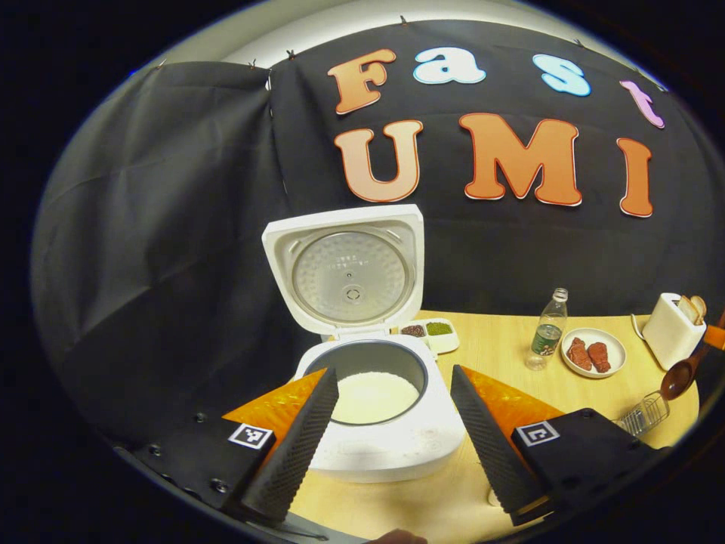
Need the camera-distance difference: the spot at pixel (525, 287) minus the spot at pixel (283, 265). Measure in m. Digits only.
Answer: 0.245
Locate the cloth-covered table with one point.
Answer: No cloth-covered table in this image
How far does the camera sit from the wooden table at (504, 355) (m)? Digits only.
Answer: 0.473
